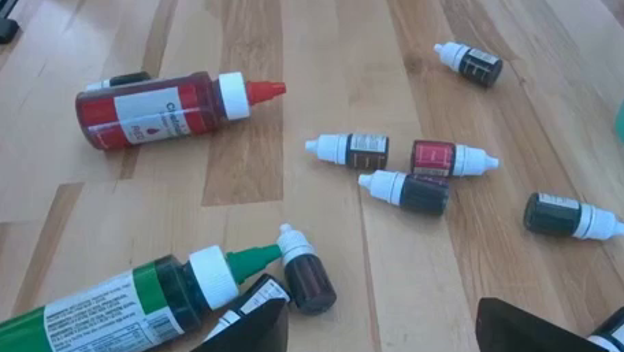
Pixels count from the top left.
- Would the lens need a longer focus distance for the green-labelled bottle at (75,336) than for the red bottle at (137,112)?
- No
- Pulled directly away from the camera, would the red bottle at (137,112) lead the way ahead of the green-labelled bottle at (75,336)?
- Yes
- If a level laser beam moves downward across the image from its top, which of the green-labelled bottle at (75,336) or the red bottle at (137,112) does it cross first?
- The red bottle
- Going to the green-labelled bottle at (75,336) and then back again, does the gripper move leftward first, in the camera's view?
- Yes
